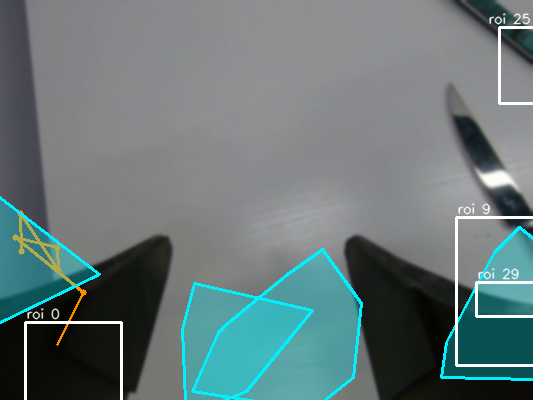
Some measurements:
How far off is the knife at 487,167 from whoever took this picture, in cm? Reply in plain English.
Looking through the camera, the knife at 487,167 is about 22.7 cm away.
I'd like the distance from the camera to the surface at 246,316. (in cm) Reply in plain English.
The surface at 246,316 lies at roughly 25.6 cm from the camera.
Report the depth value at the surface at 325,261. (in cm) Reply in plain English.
By my estimate, the surface at 325,261 is 24.6 cm from the camera.
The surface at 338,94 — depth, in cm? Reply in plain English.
By my estimate, the surface at 338,94 is 25.9 cm from the camera.
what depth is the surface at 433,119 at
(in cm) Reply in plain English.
The surface at 433,119 is at a depth of 24.0 cm.
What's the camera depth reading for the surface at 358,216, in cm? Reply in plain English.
The range from the camera to the surface at 358,216 is 24.5 cm.
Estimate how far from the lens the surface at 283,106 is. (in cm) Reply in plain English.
The camera sees the surface at 283,106 at a depth of 26.9 cm.
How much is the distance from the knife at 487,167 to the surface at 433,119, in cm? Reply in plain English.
The estimated distance from the surface at 433,119 to the knife at 487,167 is 5.0 cm.
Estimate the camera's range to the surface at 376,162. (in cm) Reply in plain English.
The surface at 376,162 is at a depth of 24.7 cm.
